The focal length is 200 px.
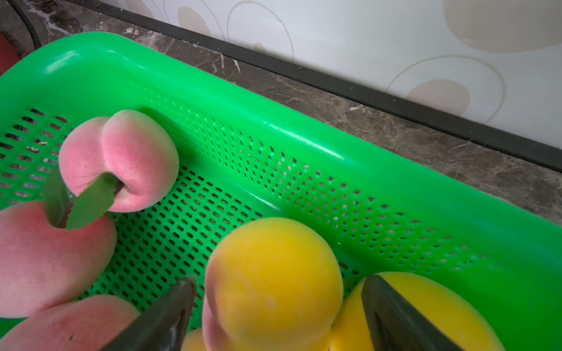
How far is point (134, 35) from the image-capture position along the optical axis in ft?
0.927

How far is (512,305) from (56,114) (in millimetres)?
307

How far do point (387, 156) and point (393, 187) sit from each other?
13 mm

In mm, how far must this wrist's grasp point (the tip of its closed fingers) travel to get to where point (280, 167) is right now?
61

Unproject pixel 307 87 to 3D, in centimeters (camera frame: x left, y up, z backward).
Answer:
(-3.1, 9.1, -22.3)

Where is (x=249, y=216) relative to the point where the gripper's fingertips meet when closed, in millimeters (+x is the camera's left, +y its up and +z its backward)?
(29, 14, -87)

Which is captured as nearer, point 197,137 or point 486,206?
point 486,206

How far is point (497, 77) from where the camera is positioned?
6.79 inches

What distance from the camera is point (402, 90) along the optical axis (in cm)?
22.1

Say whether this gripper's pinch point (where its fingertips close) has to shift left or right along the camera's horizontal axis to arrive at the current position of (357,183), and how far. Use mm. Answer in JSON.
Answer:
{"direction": "right", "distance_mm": 37}

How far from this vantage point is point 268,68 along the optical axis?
0.253 m

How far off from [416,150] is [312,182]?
0.132 meters

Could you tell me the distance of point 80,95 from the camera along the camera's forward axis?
155mm

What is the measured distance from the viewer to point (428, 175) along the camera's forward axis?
8.4 cm

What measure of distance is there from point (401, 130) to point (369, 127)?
1.17 inches

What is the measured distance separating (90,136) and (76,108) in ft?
0.146

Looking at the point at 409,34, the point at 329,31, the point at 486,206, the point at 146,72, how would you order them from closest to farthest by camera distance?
the point at 486,206, the point at 146,72, the point at 409,34, the point at 329,31

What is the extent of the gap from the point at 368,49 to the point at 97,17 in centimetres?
40.8

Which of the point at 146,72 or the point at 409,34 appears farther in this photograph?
the point at 409,34

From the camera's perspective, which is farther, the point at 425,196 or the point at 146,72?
the point at 146,72

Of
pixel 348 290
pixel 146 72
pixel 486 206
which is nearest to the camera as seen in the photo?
pixel 486 206

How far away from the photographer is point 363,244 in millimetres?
135

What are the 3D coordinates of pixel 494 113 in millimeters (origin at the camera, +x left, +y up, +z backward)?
(-214, 56, -196)

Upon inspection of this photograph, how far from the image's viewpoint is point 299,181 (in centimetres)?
12.4

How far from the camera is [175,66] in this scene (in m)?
0.121

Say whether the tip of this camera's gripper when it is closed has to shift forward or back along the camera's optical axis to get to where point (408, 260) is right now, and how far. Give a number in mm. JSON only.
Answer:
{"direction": "forward", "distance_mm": 25}

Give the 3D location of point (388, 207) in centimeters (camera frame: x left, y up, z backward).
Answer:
(-5.3, -1.5, -9.7)
